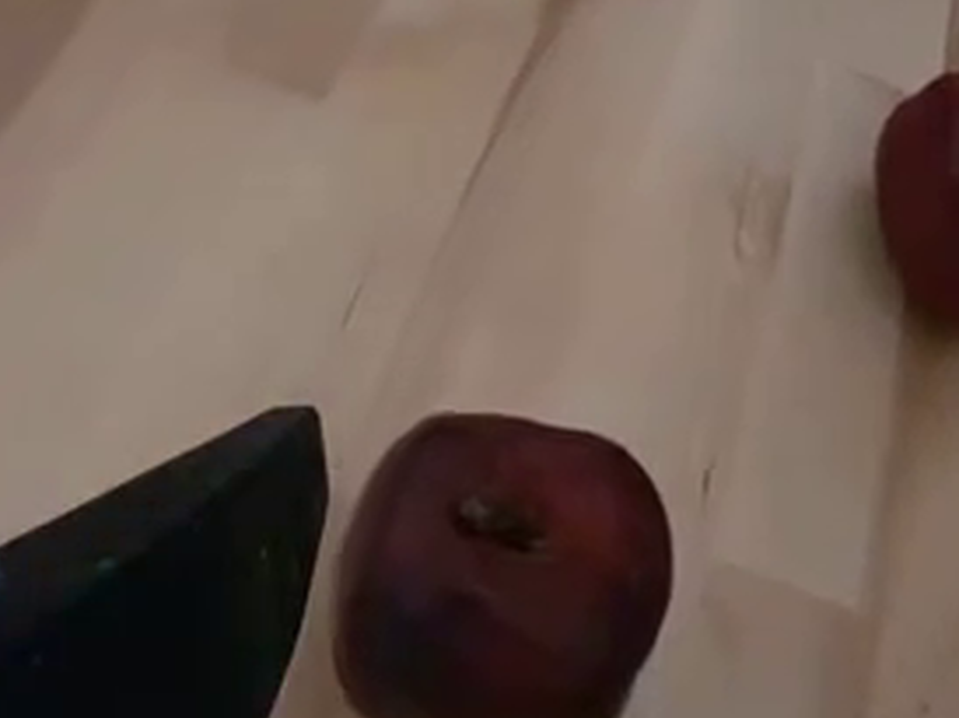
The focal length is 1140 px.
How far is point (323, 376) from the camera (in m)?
0.275
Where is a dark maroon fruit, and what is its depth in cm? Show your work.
Position in the image: (502, 639)
Edges: (343, 545), (652, 648)
Apparent size = sqrt((652 - 343)^2 + (648 - 545)^2) = 326 px
True size ≈ 5.7 cm
Depth = focal length * true size / apparent size = 1140 * 5.7 / 326 = 19.9 cm
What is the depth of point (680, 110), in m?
0.359
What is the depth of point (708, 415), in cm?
30.3
